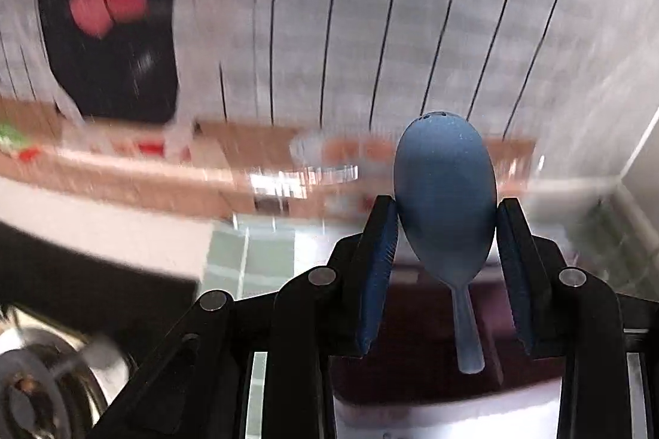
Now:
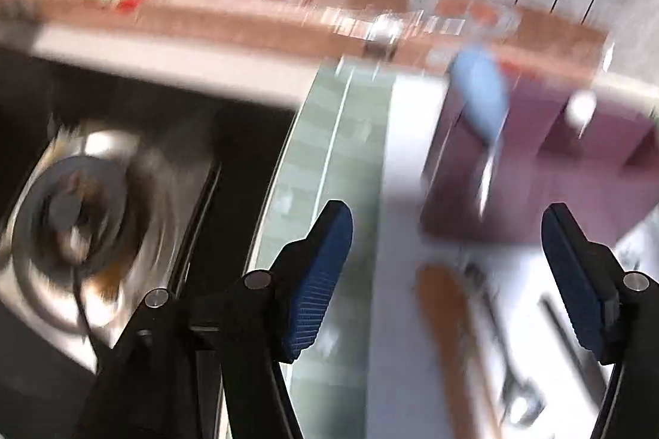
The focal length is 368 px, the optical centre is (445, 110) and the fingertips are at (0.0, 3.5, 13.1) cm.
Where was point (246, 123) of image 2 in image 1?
[151, 304]
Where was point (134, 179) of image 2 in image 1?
[64, 381]
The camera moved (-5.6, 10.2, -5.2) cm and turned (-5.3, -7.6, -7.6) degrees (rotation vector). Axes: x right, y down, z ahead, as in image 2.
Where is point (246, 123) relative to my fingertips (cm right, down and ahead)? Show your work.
Same point in image 1: (151, 304)
Lens distortion: too large to triangulate
Depth ≈ 29.6 cm
Right of the camera ≈ -17.9 cm
Down from the camera ≈ 1.1 cm
Offset = (right, down, depth) − fingertips = (-17.9, 1.1, 29.6) − (0.0, 3.5, 13.1) = (-17.9, -2.4, 16.5) cm
Between the fingers? no
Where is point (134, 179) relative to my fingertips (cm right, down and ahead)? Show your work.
Same point in image 1: (64, 381)
Lens distortion: too large to triangulate
Depth ≈ 21.2 cm
Right of the camera ≈ -24.9 cm
Down from the camera ≈ 5.5 cm
Offset = (right, down, depth) − fingertips = (-24.9, 5.5, 21.2) − (0.0, 3.5, 13.1) = (-24.9, 2.0, 8.1) cm
Between the fingers? no
